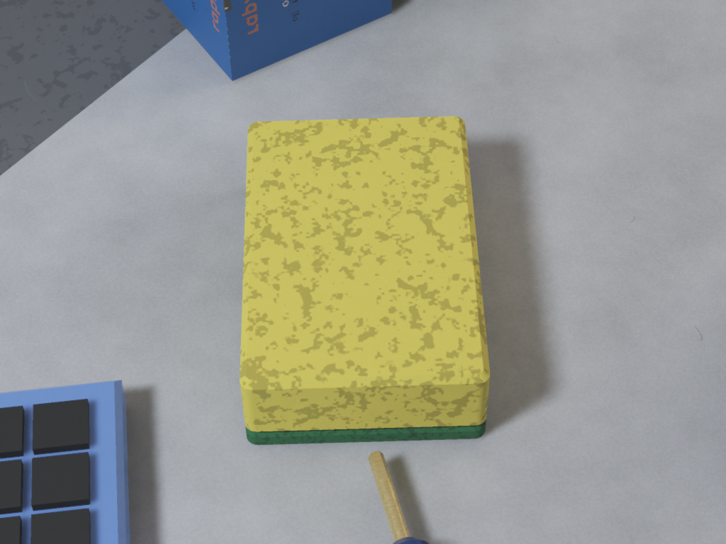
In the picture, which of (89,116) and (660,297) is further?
(89,116)

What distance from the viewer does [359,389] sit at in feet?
1.46

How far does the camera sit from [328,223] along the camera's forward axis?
0.48 m

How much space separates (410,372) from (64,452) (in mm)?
103

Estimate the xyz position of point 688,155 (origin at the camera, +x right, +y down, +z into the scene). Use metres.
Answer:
(0.114, -0.041, 0.544)

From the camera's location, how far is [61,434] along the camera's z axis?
0.45 meters

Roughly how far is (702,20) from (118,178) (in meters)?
0.23

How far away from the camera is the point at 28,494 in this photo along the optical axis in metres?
0.44

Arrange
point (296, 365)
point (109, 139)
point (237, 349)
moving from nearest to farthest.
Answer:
point (296, 365) < point (237, 349) < point (109, 139)

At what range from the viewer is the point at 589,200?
0.53 metres

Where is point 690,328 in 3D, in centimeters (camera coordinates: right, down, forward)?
(10.4, 1.8, 49.3)

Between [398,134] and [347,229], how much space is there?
4.5 centimetres

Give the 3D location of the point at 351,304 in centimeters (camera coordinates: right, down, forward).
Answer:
(-0.3, 1.0, 46.1)

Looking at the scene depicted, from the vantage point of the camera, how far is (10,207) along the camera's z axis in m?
0.53

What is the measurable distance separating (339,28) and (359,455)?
190 mm

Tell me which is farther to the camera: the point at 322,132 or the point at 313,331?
the point at 322,132

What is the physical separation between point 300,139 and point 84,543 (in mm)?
154

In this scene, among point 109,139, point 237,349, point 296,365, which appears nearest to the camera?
point 296,365

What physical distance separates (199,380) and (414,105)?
0.465ft

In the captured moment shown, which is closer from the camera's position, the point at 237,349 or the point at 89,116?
the point at 237,349

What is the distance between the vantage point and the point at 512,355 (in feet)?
1.60

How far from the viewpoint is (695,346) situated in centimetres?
48.9

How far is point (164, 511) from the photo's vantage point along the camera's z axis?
451 mm
